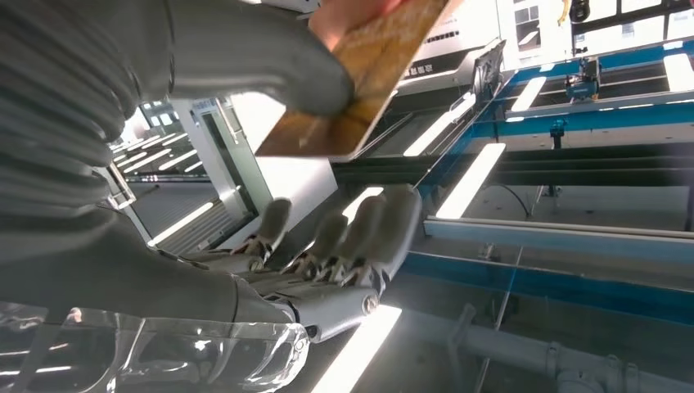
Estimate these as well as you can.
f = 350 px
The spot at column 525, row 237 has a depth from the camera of 2.10 meters.
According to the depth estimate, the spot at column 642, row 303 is 1.70 meters from the camera.
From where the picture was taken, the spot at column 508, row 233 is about 2.15 meters away.
